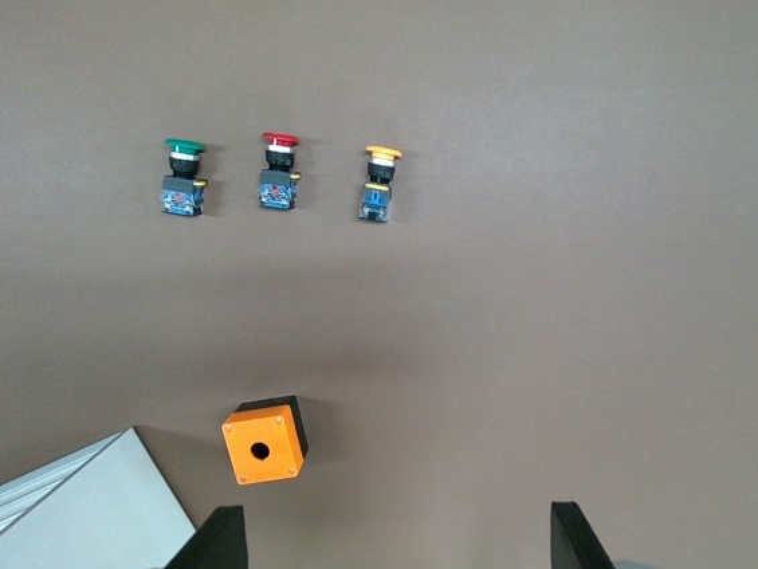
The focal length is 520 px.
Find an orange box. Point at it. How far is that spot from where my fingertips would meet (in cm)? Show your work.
Where the fingertips would meet: pixel (398, 513), depth ≈ 16.4 cm
Orange box: pixel (263, 432), depth ≈ 58.9 cm
Forward = object depth − fingertip depth = 58.9 − 16.4 = 42.5 cm
Right of the fingertips ≈ -18.1 cm
Down from the fingertips ≈ 6.4 cm
Total distance = √(forward² + right² + down²) = √(42.5² + (-18.1)² + 6.4²) = 46.6 cm
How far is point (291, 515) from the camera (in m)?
0.687
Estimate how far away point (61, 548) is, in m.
0.480
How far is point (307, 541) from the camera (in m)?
0.697
